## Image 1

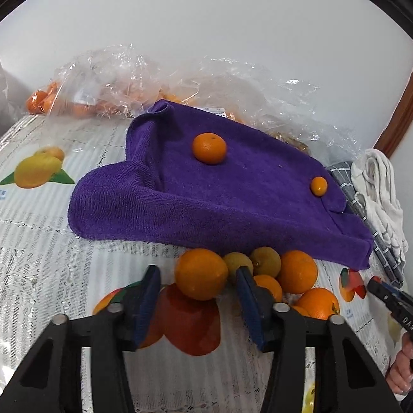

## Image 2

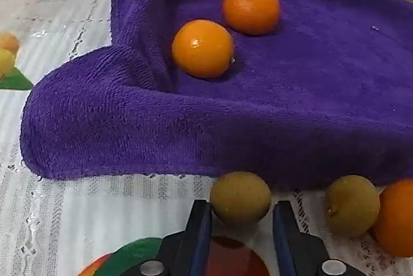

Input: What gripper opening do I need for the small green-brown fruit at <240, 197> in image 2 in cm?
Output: around 2.5 cm
